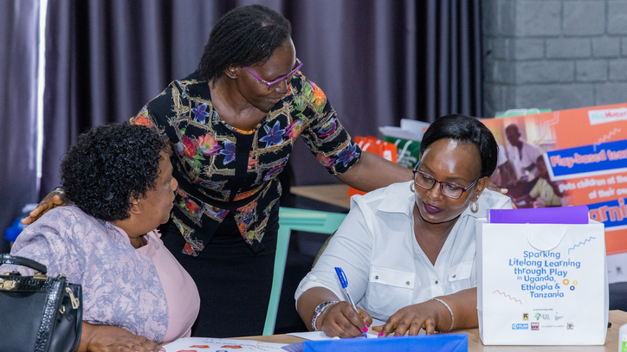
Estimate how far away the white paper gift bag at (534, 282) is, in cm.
405.3
